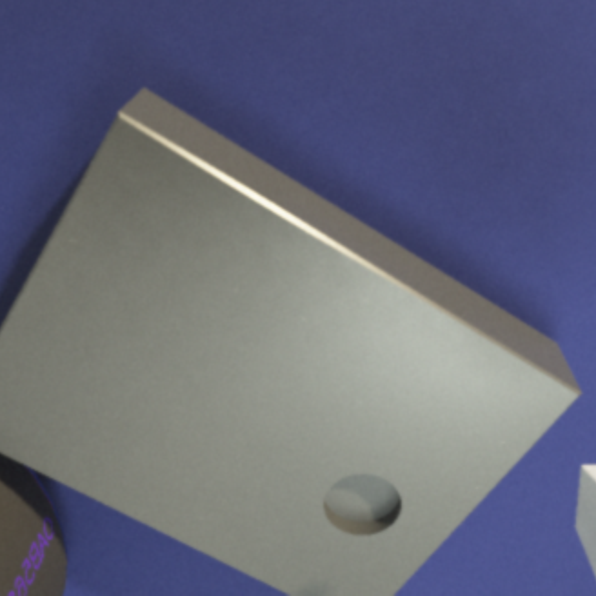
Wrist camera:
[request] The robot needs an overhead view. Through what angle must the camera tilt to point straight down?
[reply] 26°.
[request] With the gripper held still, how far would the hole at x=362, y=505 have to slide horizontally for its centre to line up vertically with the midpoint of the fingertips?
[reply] 3.5 cm.
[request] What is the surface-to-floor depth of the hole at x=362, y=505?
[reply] 0.4 cm.
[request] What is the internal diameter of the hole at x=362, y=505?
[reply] 1.4 cm.
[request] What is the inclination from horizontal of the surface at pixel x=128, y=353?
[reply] 0°.
